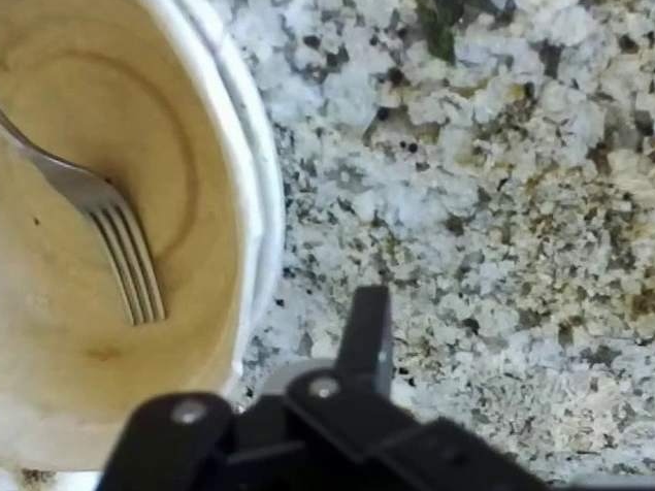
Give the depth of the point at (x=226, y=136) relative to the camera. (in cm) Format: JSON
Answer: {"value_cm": 21.8}
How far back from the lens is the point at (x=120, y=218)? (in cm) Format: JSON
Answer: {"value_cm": 31.1}
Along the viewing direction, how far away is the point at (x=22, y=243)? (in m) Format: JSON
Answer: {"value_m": 0.344}
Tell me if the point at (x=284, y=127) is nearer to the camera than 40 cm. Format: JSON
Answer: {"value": true}
